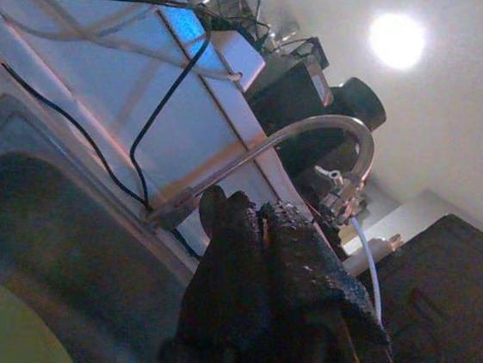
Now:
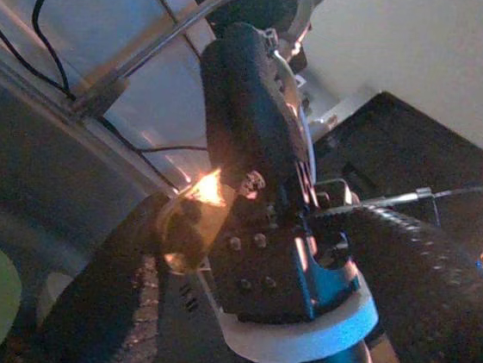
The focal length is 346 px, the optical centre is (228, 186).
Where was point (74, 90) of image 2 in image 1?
[152, 202]
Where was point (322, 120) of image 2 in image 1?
[384, 237]
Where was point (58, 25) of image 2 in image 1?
[147, 150]
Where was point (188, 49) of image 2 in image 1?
[255, 169]
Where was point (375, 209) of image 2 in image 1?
moved
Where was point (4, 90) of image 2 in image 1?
[98, 205]
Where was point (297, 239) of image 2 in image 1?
out of view
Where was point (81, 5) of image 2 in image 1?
[168, 135]
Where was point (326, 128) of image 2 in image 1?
[389, 247]
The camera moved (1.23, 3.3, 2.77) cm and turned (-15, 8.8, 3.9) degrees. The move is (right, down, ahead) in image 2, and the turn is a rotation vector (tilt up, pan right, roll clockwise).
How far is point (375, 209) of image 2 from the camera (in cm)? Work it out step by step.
In image 1: it moved, so can't triangulate
Depth ≈ 9.7 cm
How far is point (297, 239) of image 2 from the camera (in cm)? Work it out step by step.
In image 1: out of view, so can't triangulate
Depth ≈ 11.9 cm
